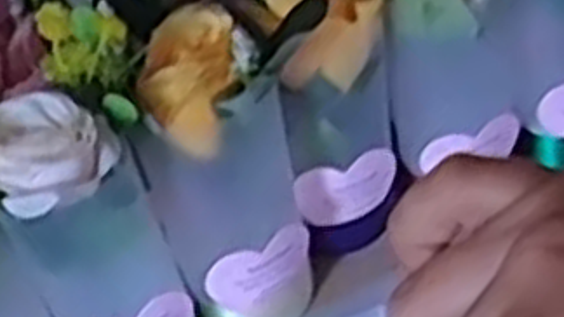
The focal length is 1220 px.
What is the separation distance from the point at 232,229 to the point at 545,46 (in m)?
0.156

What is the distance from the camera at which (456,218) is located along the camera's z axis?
25.1 centimetres

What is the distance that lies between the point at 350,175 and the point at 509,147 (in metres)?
0.071

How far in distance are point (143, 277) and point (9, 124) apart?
0.259 ft

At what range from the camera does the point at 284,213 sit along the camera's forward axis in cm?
47.6

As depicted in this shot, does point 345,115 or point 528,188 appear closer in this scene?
point 528,188

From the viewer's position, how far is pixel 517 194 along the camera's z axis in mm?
245

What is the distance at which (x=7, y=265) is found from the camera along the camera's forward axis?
0.432m

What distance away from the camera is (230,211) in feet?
1.528

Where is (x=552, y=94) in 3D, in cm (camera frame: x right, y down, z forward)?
(11.5, -2.7, 51.1)

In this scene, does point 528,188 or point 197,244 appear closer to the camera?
point 528,188

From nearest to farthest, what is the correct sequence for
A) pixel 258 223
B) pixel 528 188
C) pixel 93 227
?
pixel 528 188, pixel 93 227, pixel 258 223

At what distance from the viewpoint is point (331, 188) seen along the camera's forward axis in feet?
1.632

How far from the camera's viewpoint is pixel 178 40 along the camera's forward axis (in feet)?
1.445

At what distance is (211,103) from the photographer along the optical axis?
0.436 metres

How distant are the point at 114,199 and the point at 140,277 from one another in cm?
4.1

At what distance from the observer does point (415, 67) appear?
1.573 feet

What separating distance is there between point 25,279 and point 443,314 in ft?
0.744

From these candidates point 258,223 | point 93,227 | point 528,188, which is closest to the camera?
point 528,188

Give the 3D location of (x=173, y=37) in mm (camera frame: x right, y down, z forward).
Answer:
(-39, -44, 439)

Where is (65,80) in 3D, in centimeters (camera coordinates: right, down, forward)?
(-7.3, -2.6, 41.7)

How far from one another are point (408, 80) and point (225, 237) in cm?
9.6

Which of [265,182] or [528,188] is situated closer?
[528,188]
